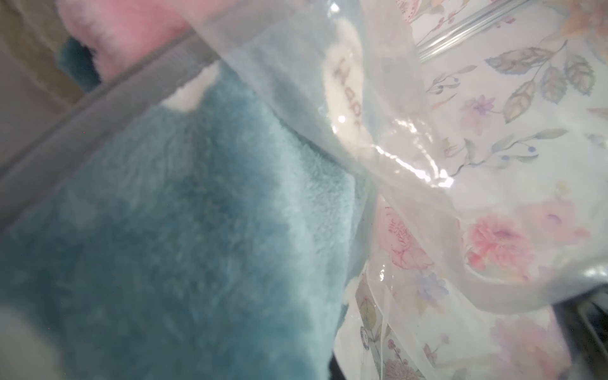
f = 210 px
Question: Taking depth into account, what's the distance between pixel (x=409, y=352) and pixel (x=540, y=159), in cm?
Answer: That's roughly 49.5 cm.

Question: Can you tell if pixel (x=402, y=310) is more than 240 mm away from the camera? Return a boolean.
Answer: true

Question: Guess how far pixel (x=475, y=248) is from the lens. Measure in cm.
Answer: Approximately 48.1 cm.

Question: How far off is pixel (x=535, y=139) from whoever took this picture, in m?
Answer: Roughly 0.471 m from the viewpoint.

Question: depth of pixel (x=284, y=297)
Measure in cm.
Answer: Roughly 6.5 cm.

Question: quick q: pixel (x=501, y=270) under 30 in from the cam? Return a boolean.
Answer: true

